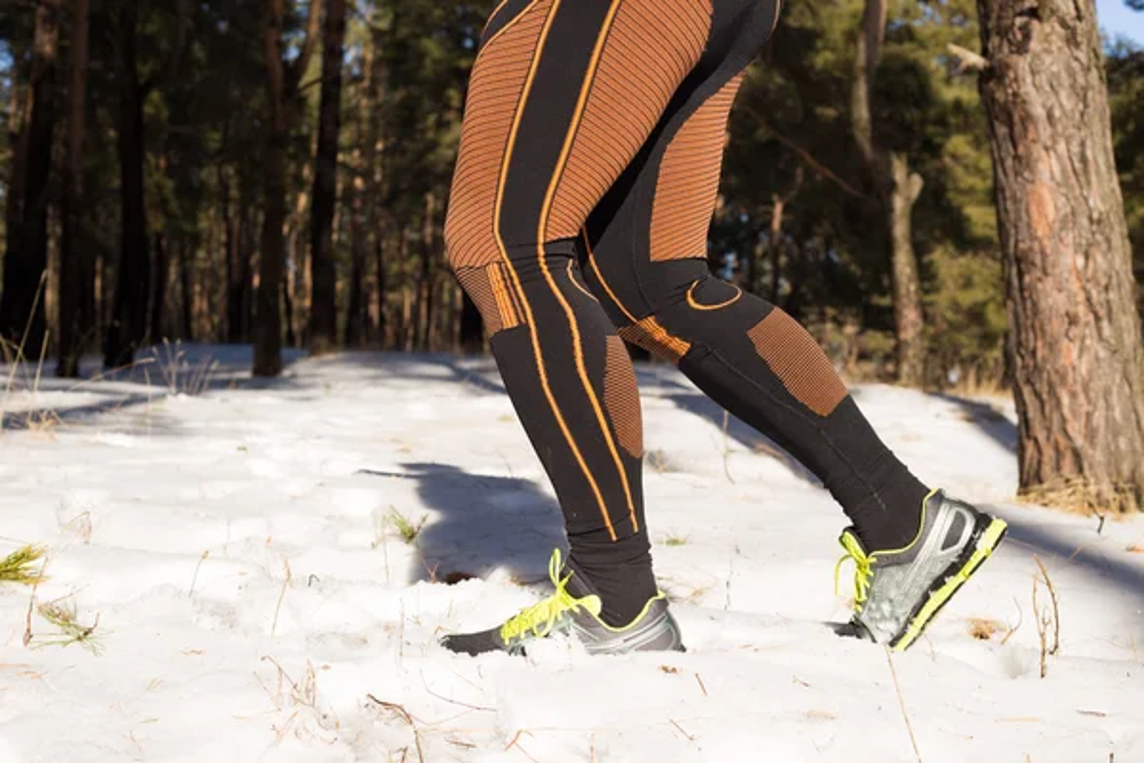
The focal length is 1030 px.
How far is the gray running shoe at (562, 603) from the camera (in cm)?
164.5
